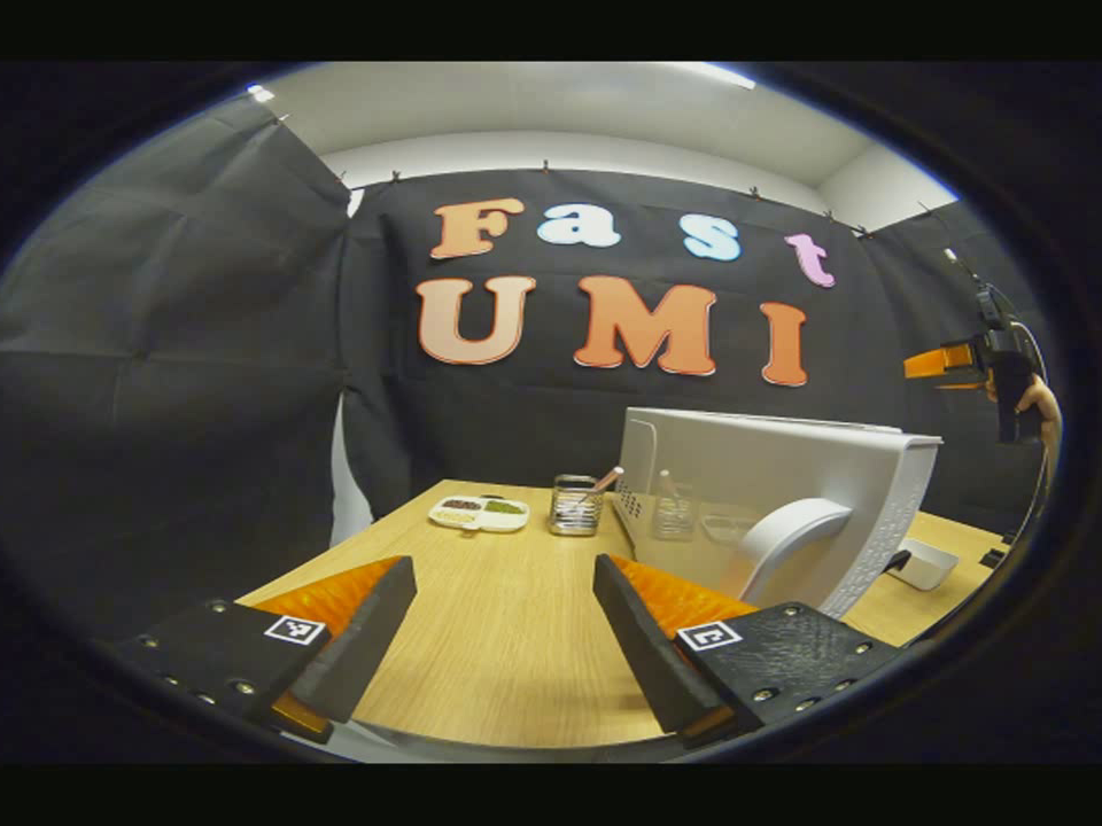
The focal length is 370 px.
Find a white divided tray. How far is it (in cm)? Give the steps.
Position in the image: (466, 512)
Edge pixels: (431, 510), (528, 517)
Size in the image = sqrt((528 - 431)**2 + (517 - 510)**2) = 97 px
Real size ~ 17.2 cm
Distance from the camera = focal length * real size / size in the image = 370 * 17.2 / 97 = 65.6 cm
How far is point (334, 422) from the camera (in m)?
1.037
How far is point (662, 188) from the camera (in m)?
0.803
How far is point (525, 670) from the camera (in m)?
0.239
